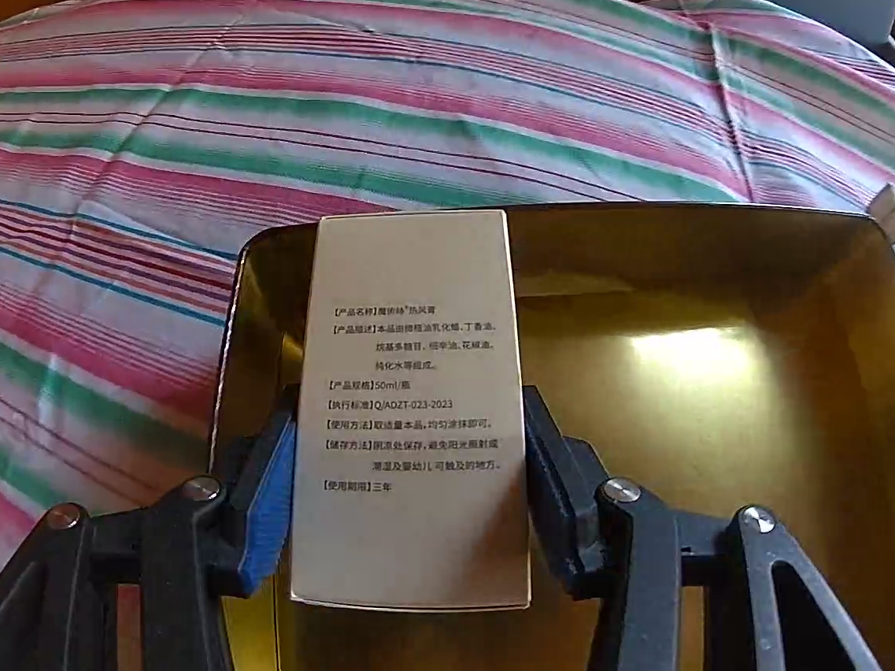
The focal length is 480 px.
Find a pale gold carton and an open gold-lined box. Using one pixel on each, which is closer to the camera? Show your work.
Pale gold carton: pixel (413, 411), depth ≈ 9.9 cm
Open gold-lined box: pixel (815, 372), depth ≈ 16.3 cm
Depths: 9.9 < 16.3
Closer to the camera: pale gold carton
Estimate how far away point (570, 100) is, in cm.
25.1
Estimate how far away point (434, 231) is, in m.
0.121
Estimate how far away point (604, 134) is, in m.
0.238
